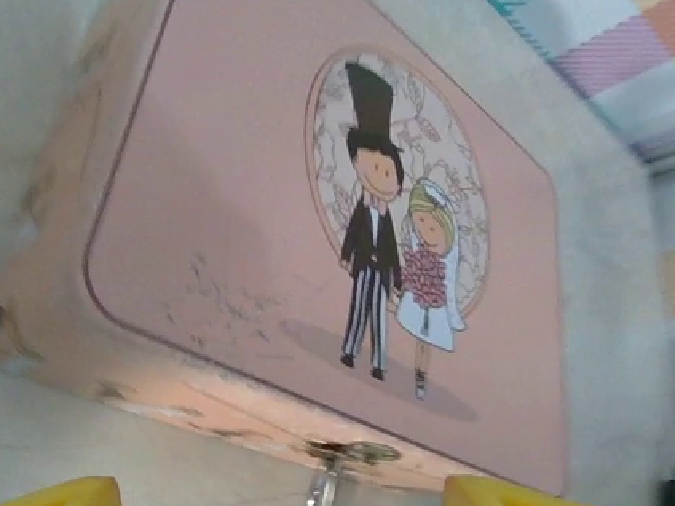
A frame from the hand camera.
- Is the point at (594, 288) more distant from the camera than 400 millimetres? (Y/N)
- Y.
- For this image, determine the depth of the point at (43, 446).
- 206 millimetres.
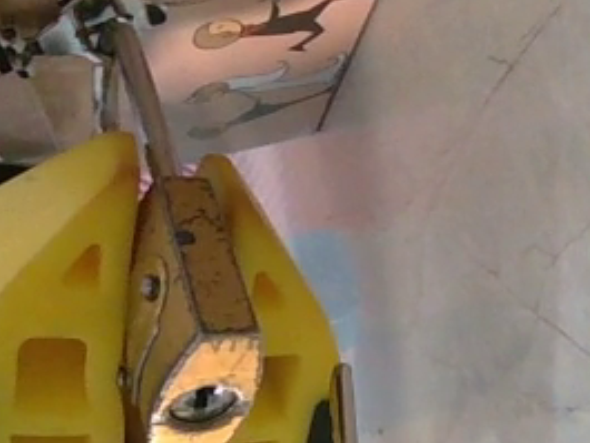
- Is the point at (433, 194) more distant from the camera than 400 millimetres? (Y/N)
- N.
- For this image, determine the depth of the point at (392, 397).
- 255 millimetres.
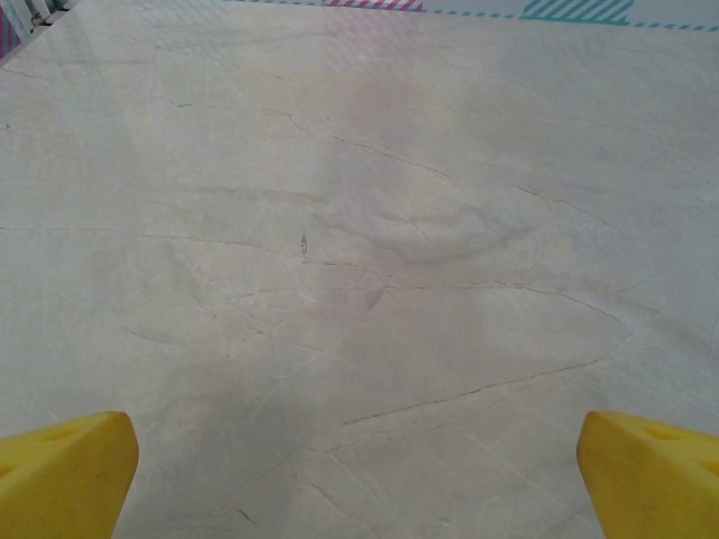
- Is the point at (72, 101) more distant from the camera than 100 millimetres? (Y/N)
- Y.
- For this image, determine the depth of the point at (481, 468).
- 140 millimetres.
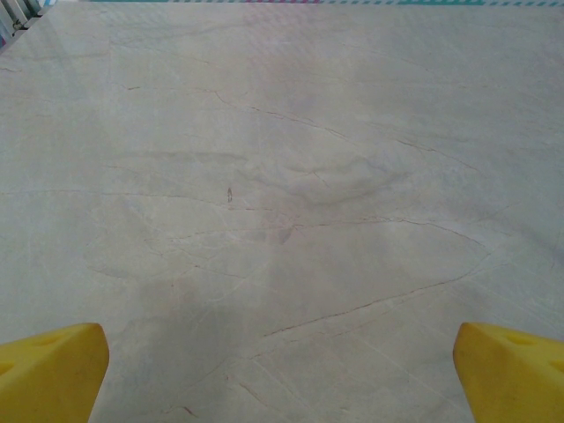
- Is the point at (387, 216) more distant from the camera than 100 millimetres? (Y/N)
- Y.
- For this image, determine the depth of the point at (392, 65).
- 277 millimetres.
